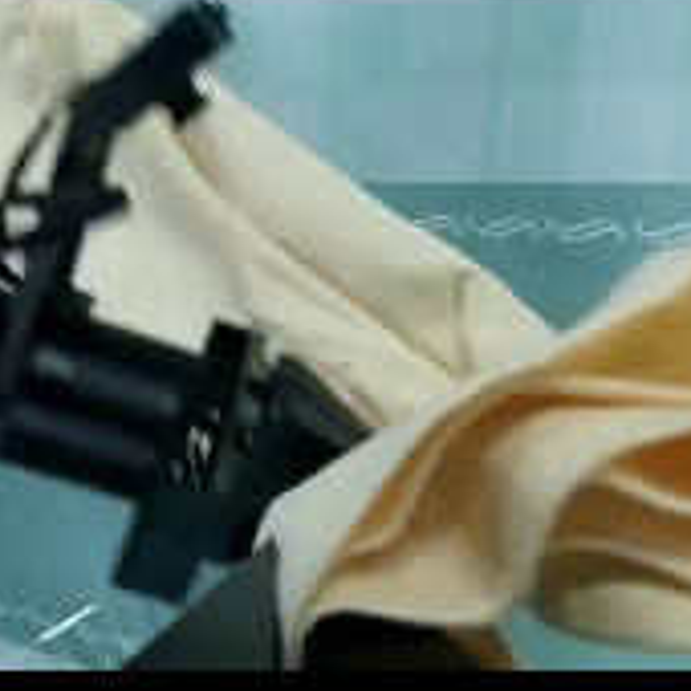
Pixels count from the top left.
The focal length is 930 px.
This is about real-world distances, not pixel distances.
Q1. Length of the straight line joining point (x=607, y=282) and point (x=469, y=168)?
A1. ~8.0 centimeters

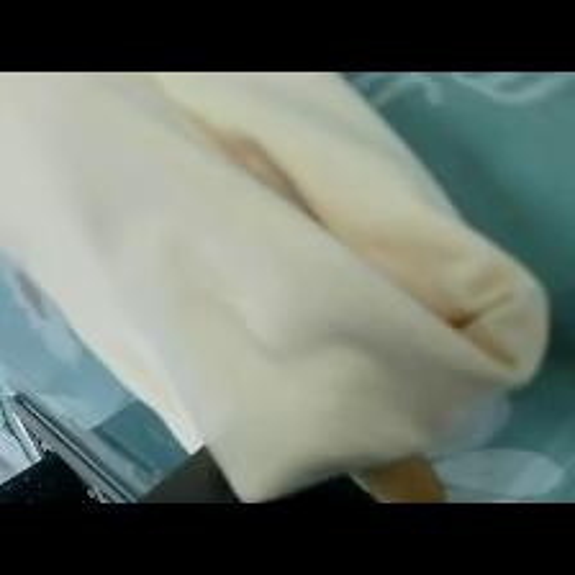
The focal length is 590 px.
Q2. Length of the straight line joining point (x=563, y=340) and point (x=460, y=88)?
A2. ~5.7 centimeters

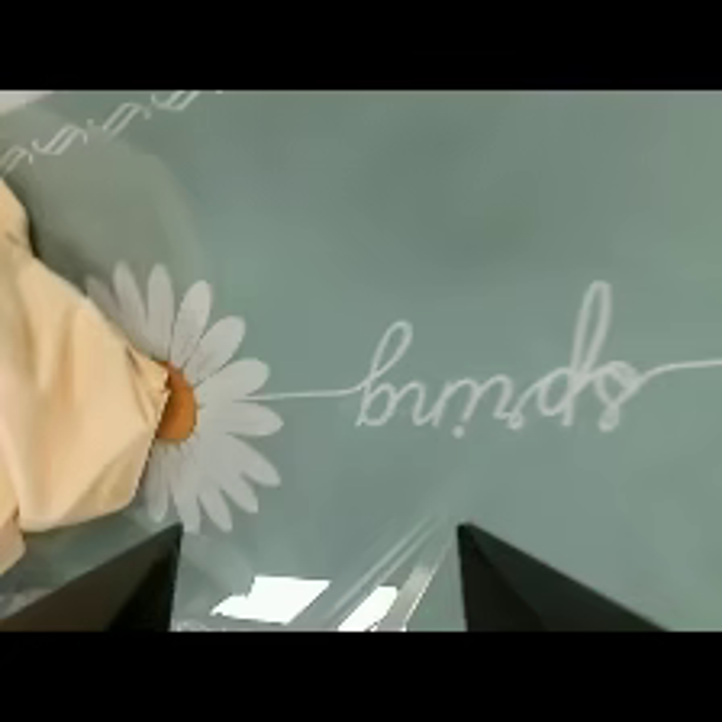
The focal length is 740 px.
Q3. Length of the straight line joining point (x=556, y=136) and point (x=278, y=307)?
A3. ~11.4 centimeters

